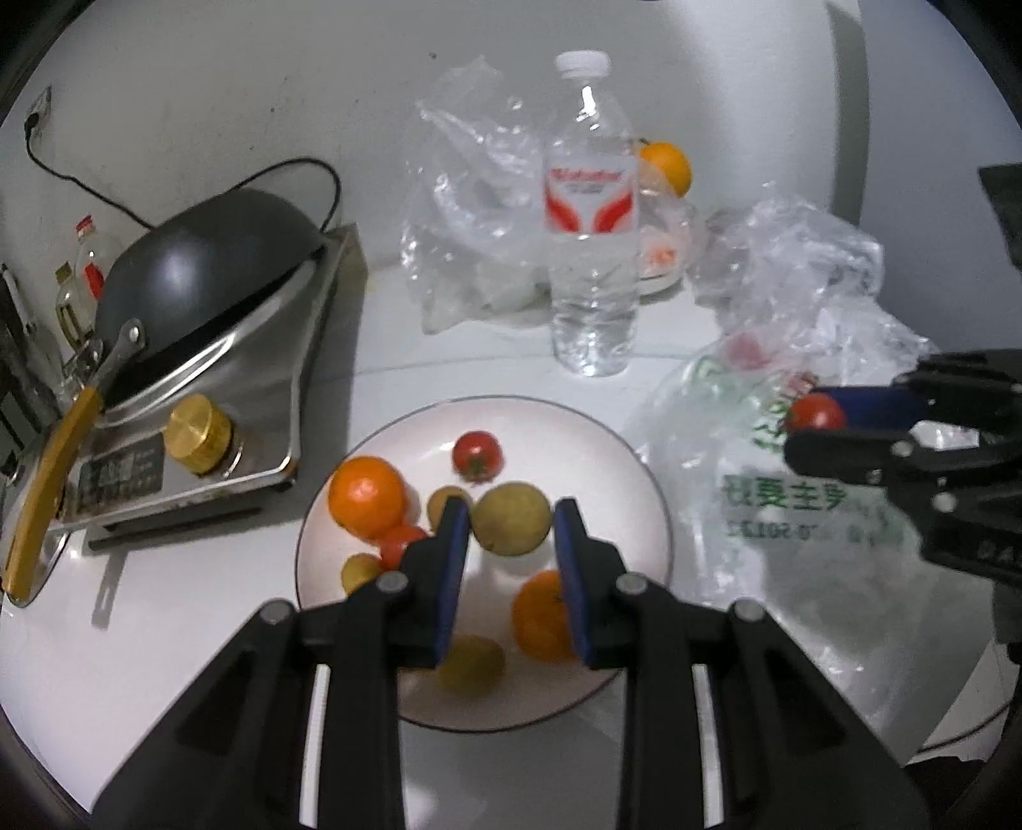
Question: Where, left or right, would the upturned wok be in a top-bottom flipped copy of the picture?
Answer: Left.

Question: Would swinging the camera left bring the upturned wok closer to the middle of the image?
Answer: Yes.

